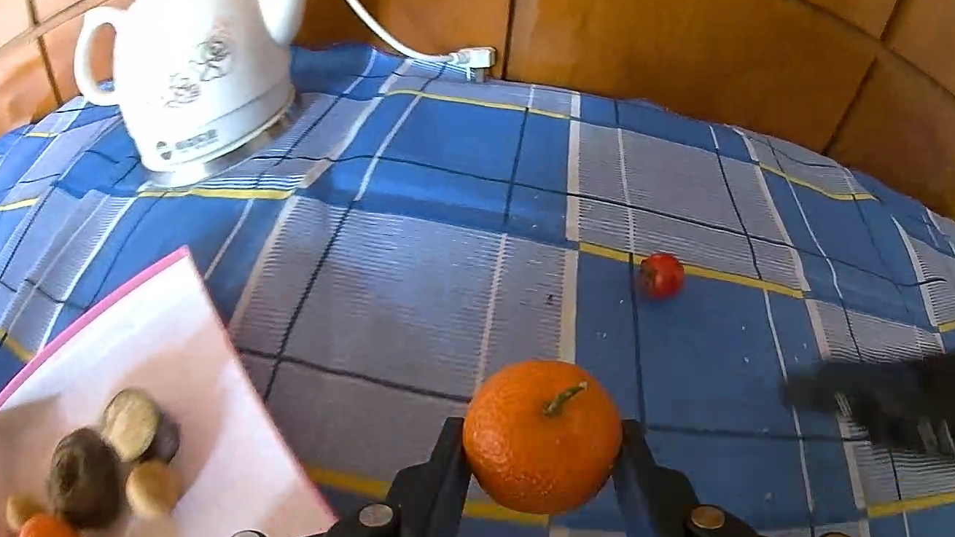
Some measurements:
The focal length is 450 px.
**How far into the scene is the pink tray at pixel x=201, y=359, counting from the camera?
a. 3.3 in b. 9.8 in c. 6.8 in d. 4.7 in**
c.

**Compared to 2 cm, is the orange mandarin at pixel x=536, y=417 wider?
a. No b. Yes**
b.

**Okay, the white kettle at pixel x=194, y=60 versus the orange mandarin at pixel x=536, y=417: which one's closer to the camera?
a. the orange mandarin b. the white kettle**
a.

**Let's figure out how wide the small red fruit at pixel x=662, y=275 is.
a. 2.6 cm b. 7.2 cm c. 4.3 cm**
a.

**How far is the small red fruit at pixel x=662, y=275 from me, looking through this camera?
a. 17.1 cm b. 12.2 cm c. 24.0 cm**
c.

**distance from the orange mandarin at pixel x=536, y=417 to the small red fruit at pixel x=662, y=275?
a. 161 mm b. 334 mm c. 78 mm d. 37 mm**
a.

